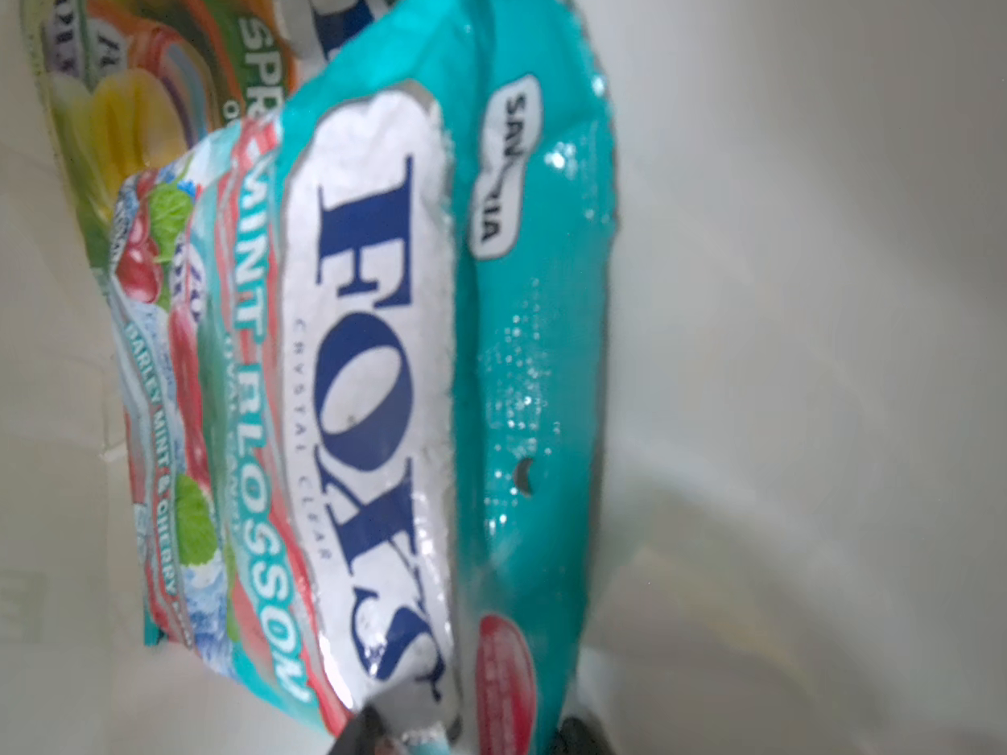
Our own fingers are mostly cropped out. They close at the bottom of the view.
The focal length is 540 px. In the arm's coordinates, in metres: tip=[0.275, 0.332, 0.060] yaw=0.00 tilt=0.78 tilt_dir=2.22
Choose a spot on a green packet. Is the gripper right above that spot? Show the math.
Green packet: at (125, 98)
Going straight down, the gripper lands at: (458, 738)
Offset right in the picture ≈ -0.085 m
Offset up in the picture ≈ 0.133 m
Picture right, in the arm's axes = (cos(yaw), sin(yaw)) = (cos(0.00), sin(0.00)) = (1.000, 0.000)
Picture up, in the arm's axes = (-sin(yaw), cos(yaw)) = (0.000, 1.000)
Move = offset right × picture right + offset up × picture up = -0.085 × (1.000, 0.000) + 0.133 × (0.000, 1.000) = (-0.085, 0.133) m
New position = tip + move = (0.275, 0.332) + (-0.085, 0.133) = (0.190, 0.465) m
Distance to move = √((-0.085)² + 0.133²) = 0.158 m
Lined up (within 0.02 m)? 0.158 ≥ 0.02, so no
